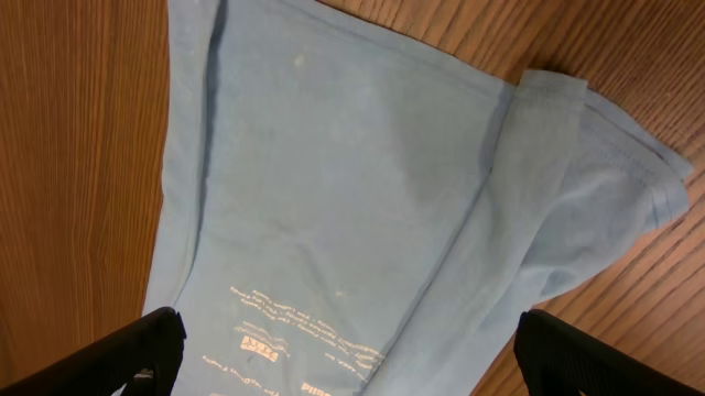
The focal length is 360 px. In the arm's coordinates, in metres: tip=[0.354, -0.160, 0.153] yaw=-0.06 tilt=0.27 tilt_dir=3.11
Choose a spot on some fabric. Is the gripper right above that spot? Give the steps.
Fabric: pixel (404, 194)
Spot straight below the gripper: (416, 151)
Offset right in the image: about -0.006 m
Offset up in the image: about -0.031 m
Image right, in the arm's axes = (cos(yaw), sin(yaw)) = (cos(-0.06), sin(-0.06)) = (0.998, -0.060)
Image up, in the arm's axes = (-sin(yaw), cos(yaw)) = (0.060, 0.998)
Move = offset right * image right + offset up * image up = -0.006 * (0.998, -0.060) + (-0.031) * (0.060, 0.998) = (-0.008, -0.031) m
Goal = tip + move = (0.354, -0.160) + (-0.008, -0.031) = (0.346, -0.191) m
Length of the move = sqrt((-0.008)^2 + (-0.031)^2) = 0.032 m
Lined up (within 0.02 m)? 0.032 >= 0.02, so no
